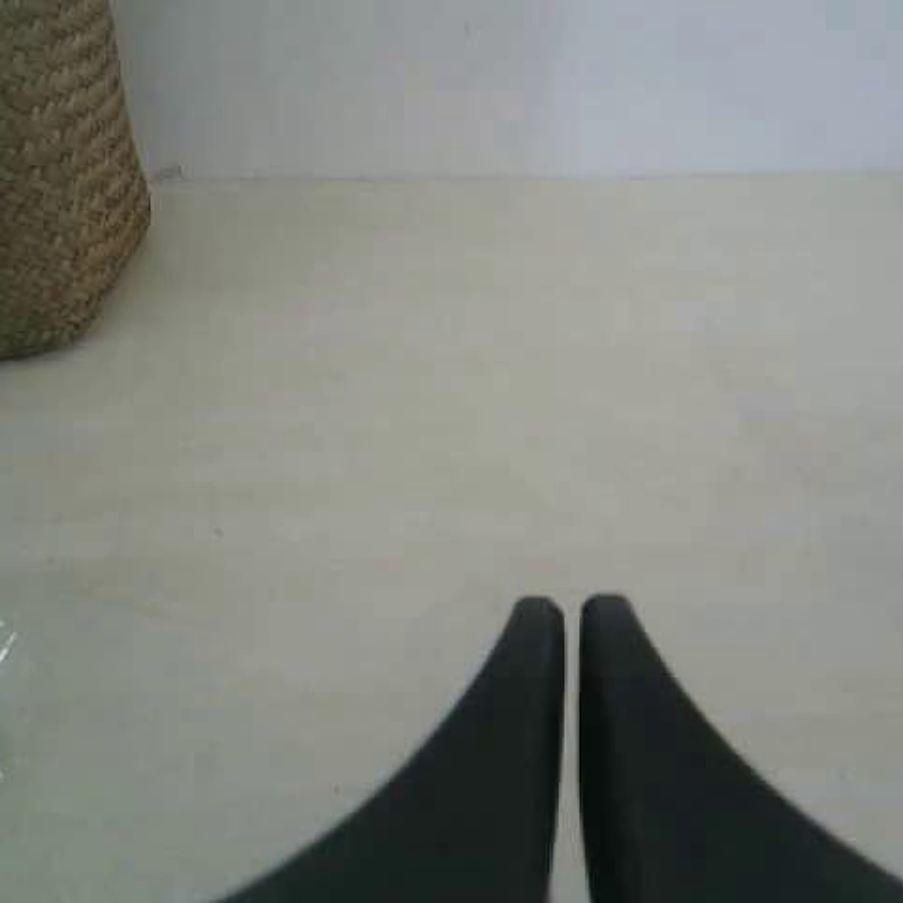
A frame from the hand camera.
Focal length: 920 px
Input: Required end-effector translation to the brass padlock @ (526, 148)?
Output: not visible
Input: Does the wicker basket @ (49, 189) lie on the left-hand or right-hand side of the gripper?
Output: left
